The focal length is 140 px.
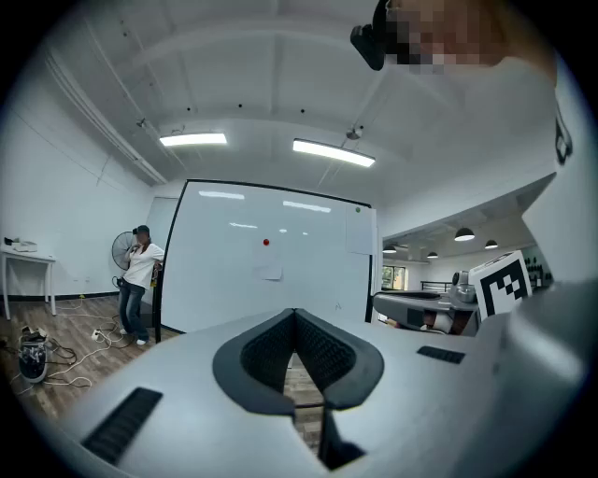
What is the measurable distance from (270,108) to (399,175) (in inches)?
120.30

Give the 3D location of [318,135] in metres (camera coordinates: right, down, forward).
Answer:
(0.365, -1.933, 2.290)

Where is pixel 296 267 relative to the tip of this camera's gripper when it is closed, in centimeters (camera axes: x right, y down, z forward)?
(-1.8, 9.2, 58.9)

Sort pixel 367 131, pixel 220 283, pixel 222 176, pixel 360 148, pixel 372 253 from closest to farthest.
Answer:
pixel 220 283
pixel 372 253
pixel 367 131
pixel 360 148
pixel 222 176

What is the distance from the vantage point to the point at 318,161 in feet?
9.263

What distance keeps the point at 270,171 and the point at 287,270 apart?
3.107 metres

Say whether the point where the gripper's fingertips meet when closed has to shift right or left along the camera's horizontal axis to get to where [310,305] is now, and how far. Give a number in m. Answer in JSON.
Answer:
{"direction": "right", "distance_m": 0.052}

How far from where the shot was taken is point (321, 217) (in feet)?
2.554

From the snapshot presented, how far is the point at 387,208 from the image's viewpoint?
10.510ft

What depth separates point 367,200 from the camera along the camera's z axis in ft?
10.925

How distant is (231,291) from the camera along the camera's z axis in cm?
62.2

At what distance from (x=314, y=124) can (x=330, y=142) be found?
0.474 metres

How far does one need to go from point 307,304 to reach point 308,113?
108.16 inches

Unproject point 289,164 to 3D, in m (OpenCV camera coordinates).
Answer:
(-0.214, -1.667, 2.957)

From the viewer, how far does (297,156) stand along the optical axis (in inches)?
108.17

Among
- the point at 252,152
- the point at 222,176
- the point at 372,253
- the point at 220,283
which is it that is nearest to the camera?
the point at 220,283

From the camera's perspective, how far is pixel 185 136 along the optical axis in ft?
4.774

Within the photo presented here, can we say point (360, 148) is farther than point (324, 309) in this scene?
Yes

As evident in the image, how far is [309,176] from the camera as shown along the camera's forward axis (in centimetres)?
323.0

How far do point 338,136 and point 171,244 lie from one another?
292.0 centimetres

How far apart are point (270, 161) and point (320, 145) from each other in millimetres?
1558

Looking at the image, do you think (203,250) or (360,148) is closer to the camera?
(203,250)

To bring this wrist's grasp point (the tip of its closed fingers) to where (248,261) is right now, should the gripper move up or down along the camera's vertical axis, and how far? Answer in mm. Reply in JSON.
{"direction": "down", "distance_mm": 61}

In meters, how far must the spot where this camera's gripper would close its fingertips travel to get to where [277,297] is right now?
0.601

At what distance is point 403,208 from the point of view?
2726mm

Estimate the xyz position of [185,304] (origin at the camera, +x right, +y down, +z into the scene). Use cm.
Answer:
(-57.3, 33.7, 56.3)

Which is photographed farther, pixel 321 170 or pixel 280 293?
pixel 321 170
